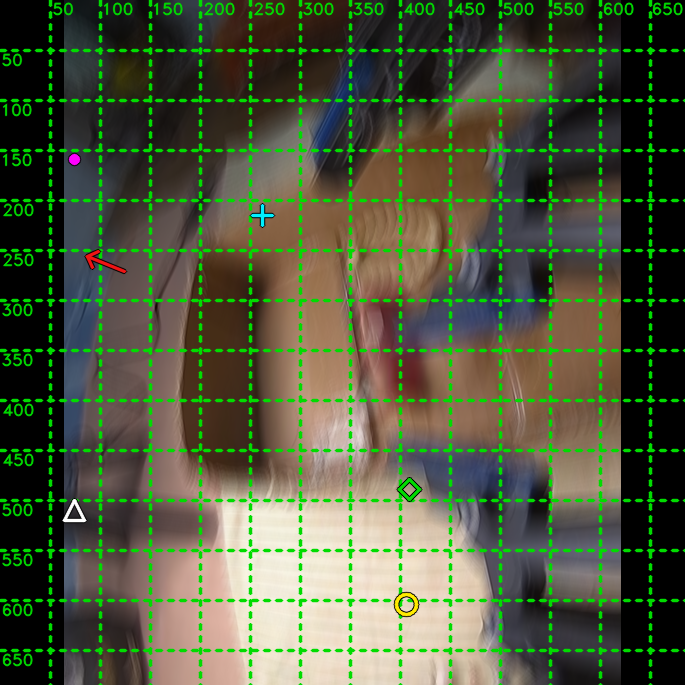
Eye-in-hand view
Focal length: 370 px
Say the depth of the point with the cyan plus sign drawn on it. 9.3in
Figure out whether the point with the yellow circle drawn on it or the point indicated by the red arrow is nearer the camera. the point with the yellow circle drawn on it
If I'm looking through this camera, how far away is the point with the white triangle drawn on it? 7.1in
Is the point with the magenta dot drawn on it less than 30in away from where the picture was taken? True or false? false
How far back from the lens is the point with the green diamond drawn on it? 7.2in
